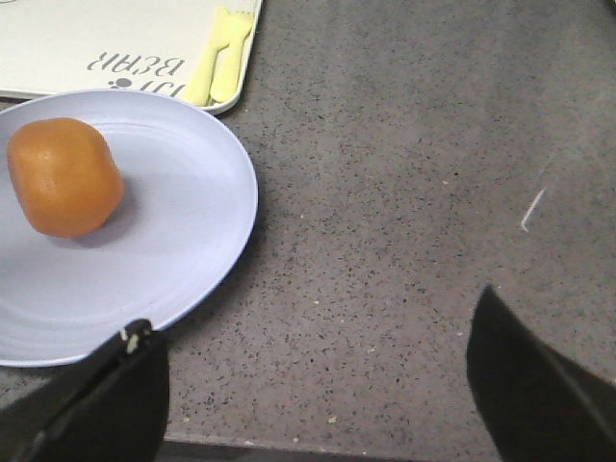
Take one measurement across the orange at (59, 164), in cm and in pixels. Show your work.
Real size ≈ 7.2 cm
Endpoints: (40, 120), (88, 232)
Size in the image = sqrt((88 - 40)^2 + (232 - 120)^2) = 122 px
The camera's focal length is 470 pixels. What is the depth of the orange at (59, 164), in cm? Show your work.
Depth = focal length * real size / size in the image = 470 * 7.2 / 122 = 27.7 cm
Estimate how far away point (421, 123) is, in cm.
42.2
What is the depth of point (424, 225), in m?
0.35
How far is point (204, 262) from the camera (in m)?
0.31
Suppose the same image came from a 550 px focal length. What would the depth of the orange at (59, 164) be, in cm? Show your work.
Depth = focal length * real size / size in the image = 550 * 7.2 / 122 = 32.5 cm
